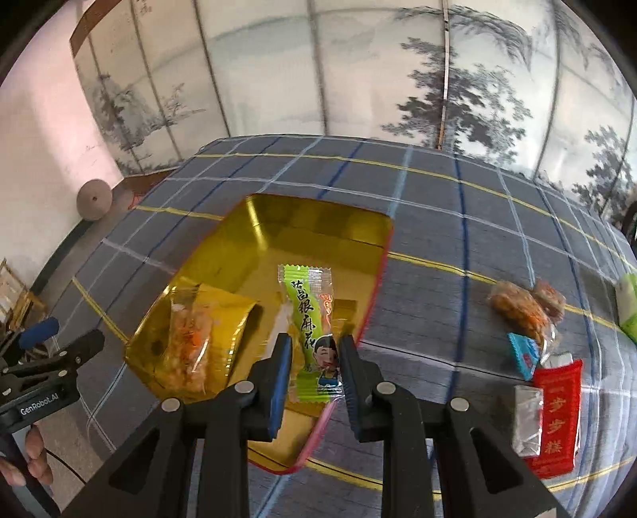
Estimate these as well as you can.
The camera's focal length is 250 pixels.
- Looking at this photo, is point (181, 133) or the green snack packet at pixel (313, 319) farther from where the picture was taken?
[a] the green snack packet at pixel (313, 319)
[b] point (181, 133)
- [b]
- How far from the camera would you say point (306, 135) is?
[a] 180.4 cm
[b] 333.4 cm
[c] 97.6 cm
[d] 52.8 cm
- [d]
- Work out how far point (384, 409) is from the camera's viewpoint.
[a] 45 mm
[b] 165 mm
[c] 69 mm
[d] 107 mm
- [c]
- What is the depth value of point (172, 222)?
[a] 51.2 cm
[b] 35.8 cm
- [b]
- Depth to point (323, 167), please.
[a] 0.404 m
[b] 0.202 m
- [a]
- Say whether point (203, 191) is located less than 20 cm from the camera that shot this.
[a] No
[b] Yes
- [a]
